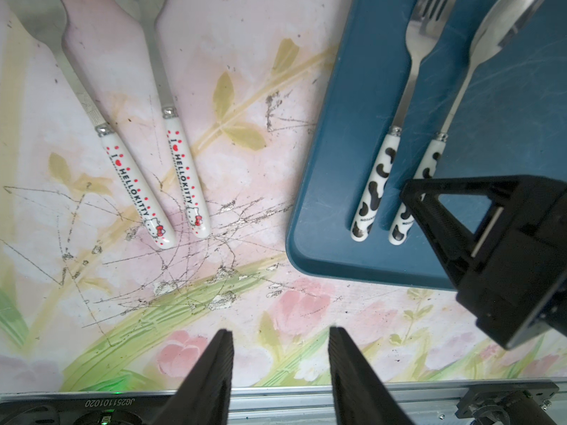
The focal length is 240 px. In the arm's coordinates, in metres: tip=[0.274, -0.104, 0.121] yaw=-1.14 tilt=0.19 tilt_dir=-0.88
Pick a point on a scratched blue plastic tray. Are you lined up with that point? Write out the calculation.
Scratched blue plastic tray: at (527, 126)
Going straight down, the gripper lands at: (257, 217)
Gap right in the picture ≈ 0.216 m
Gap up in the picture ≈ 0.063 m
Picture right, in the arm's axes = (cos(yaw), sin(yaw)) = (cos(-1.14), sin(-1.14)) = (0.418, -0.909)
Picture up, in the arm's axes = (-sin(yaw), cos(yaw)) = (0.909, 0.418)
Move = gap right · picture right + gap up · picture up = 0.216 · (0.418, -0.909) + 0.063 · (0.909, 0.418) = (0.148, -0.170) m
New position = tip + move = (0.274, -0.104) + (0.148, -0.170) = (0.422, -0.274) m
Length of the move = √(0.148² + (-0.170)²) = 0.225 m
Lined up (within 0.02 m)? 0.225 ≥ 0.02, so no
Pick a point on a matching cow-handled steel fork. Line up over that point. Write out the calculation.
Matching cow-handled steel fork: at (430, 13)
Going straight down, the gripper lands at: (257, 217)
Gap right in the picture ≈ 0.108 m
Gap up in the picture ≈ 0.127 m
Picture right, in the arm's axes = (cos(yaw), sin(yaw)) = (cos(-1.14), sin(-1.14)) = (0.418, -0.909)
Picture up, in the arm's axes = (-sin(yaw), cos(yaw)) = (0.909, 0.418)
Move = gap right · picture right + gap up · picture up = 0.108 · (0.418, -0.909) + 0.127 · (0.909, 0.418) = (0.161, -0.045) m
New position = tip + move = (0.274, -0.104) + (0.161, -0.045) = (0.435, -0.149) m
Length of the move = √(0.161² + (-0.045)²) = 0.167 m
Lined up before moving (within 0.02 m)? 0.167 ≥ 0.02, so no
